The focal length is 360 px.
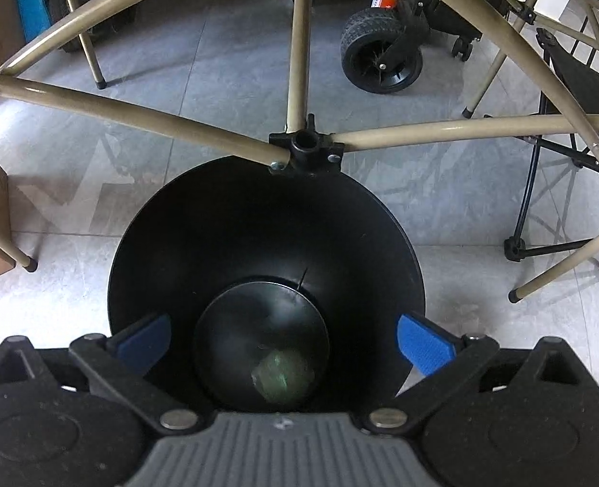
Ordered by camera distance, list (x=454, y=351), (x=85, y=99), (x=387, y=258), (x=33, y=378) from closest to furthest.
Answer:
(x=33, y=378) → (x=454, y=351) → (x=85, y=99) → (x=387, y=258)

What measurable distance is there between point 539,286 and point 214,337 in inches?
19.65

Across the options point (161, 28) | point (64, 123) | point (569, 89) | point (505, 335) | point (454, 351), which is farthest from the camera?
point (161, 28)

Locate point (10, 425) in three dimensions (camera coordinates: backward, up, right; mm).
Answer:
(-45, -36, -54)

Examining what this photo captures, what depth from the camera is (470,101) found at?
2.273 feet

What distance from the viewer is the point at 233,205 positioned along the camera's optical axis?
313mm

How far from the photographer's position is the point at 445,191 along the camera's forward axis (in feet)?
2.061

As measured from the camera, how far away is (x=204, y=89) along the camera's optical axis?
666mm

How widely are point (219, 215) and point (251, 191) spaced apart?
4.0 cm

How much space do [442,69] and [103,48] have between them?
87.5cm

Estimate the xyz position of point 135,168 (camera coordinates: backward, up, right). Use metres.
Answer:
(-0.575, 0.130, -0.290)

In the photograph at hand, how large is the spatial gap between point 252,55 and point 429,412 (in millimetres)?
817

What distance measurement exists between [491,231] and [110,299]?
631 mm

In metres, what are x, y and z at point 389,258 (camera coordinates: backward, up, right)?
(-0.280, -0.013, 0.072)

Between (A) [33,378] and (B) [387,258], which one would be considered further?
(B) [387,258]

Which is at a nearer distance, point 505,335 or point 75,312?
point 75,312

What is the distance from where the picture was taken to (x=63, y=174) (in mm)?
553

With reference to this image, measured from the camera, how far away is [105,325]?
1.519 ft

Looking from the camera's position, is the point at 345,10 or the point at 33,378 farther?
the point at 345,10

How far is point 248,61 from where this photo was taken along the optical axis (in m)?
0.716

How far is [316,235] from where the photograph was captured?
350 millimetres

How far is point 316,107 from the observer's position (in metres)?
0.674

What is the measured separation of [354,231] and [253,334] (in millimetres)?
227
